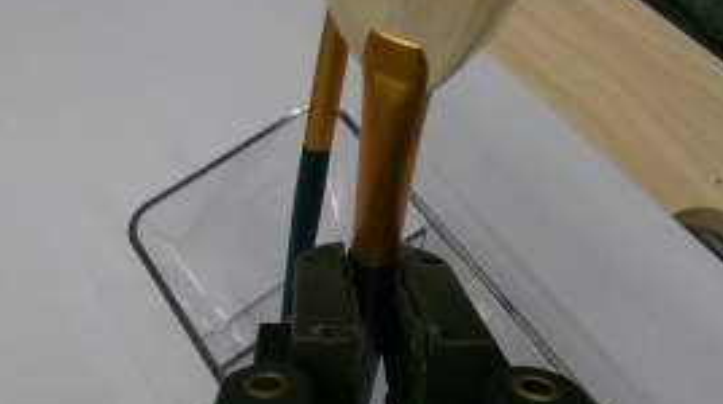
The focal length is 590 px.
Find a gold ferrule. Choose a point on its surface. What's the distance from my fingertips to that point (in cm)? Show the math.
Where the fingertips would meet: pixel (352, 293), depth ~ 11.2 cm
Gold ferrule: pixel (397, 98), depth ~ 8.1 cm
Forward = object depth - fingertip depth = 8.1 - 11.2 = -3.1 cm
Right of the fingertips ~ 0.4 cm
Down from the fingertips ~ -2.9 cm
Distance = sqrt(forward**2 + right**2 + down**2) = sqrt((-3.1)**2 + 0.4**2 + (-2.9)**2) = 4.3 cm
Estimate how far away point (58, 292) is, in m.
0.244
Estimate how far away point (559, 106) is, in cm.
29.4
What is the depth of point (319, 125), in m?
0.146
